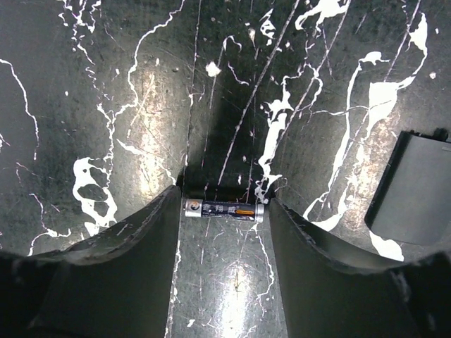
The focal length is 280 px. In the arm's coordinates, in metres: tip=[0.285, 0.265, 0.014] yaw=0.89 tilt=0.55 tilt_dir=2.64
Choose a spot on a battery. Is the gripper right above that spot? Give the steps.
Battery: pixel (196, 208)
Spot straight below the gripper: (224, 207)
Gap right in the image ~ -0.016 m
Gap up in the image ~ 0.000 m
Image right, in the arm's axes = (cos(yaw), sin(yaw)) = (cos(0.89), sin(0.89)) = (0.629, 0.777)
Image up, in the arm's axes = (-sin(yaw), cos(yaw)) = (-0.777, 0.629)
Move = gap right * image right + gap up * image up = -0.016 * (0.629, 0.777) + 0.000 * (-0.777, 0.629) = (-0.010, -0.012) m
New position = tip + move = (0.285, 0.265) + (-0.010, -0.012) = (0.275, 0.253) m
Length of the move = sqrt((-0.010)**2 + (-0.012)**2) = 0.016 m
Lined up (within 0.02 m)? 0.016 < 0.02, so yes
